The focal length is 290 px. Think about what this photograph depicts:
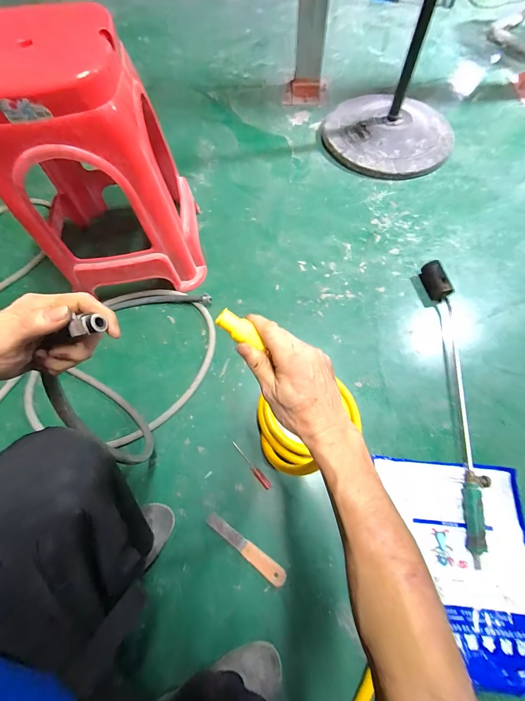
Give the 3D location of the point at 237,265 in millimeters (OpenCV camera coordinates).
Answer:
(-73, -246, 836)

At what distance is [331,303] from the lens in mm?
786

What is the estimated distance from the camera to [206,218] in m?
0.917

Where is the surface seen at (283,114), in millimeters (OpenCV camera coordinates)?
(83, -931, 1135)

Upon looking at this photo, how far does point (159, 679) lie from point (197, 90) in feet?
5.717

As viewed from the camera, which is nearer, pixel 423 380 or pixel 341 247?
pixel 423 380

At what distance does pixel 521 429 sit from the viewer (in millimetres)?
640

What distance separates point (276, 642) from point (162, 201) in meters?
0.874

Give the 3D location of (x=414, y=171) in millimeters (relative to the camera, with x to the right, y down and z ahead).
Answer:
(509, -598, 959)

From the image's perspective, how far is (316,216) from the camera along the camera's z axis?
919 millimetres

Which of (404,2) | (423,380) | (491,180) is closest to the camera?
(423,380)

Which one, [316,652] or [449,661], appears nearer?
[449,661]

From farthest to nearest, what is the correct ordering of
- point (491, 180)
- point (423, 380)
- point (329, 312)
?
point (491, 180)
point (329, 312)
point (423, 380)

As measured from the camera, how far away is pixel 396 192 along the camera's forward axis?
946 millimetres

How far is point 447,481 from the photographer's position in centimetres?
60.4

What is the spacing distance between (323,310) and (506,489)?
551mm

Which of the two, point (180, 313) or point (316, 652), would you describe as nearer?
point (316, 652)

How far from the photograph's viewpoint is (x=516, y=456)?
0.621 meters

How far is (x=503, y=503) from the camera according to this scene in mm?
581

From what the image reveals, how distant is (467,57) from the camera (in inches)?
50.29

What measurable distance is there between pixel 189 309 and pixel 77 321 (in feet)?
1.799

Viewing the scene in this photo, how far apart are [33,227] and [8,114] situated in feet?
0.662

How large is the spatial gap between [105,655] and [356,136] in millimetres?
1367
